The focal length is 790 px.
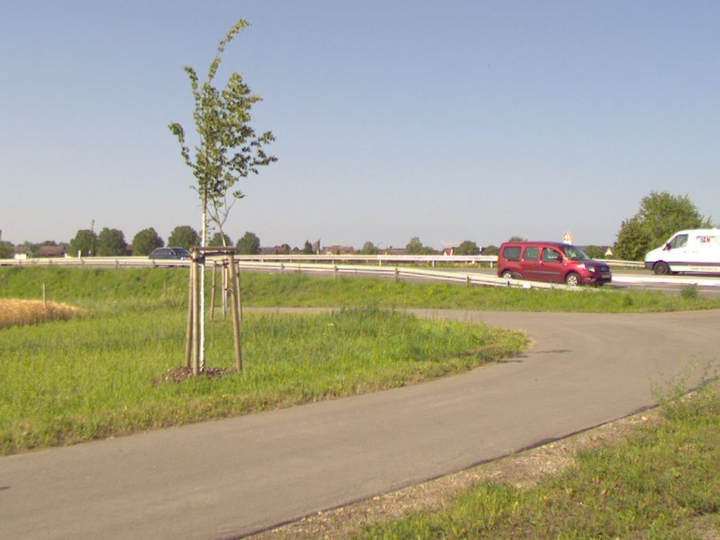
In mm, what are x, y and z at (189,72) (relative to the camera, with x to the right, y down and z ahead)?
(-2401, -2656, 10866)

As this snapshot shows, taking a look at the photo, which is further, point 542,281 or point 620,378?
point 542,281

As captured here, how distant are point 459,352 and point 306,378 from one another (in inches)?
163

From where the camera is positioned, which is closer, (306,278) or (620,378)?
(620,378)

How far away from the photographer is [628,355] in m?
13.5

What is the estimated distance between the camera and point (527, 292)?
28.8 metres

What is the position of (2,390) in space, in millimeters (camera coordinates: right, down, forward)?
(-4682, 1529, 10045)

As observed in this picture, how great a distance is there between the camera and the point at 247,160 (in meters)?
11.3

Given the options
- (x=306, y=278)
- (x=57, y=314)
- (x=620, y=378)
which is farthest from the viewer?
(x=306, y=278)

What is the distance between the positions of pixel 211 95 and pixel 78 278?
43306 millimetres

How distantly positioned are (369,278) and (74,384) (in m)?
26.2

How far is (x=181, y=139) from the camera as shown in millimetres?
10419

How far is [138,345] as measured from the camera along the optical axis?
15.9 m

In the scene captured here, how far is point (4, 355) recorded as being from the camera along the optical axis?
14.2 m

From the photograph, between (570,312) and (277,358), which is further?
(570,312)

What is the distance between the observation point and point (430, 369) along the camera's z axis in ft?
38.4

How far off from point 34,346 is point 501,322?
10.8m

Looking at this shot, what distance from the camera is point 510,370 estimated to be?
11.9m

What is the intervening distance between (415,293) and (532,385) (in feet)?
72.1

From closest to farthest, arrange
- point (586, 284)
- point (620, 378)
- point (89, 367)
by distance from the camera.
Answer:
point (620, 378) → point (89, 367) → point (586, 284)

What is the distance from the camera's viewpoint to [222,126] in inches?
422

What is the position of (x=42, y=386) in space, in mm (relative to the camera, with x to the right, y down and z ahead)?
(-4326, 1531, 10491)

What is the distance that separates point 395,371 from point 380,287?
23.2 m
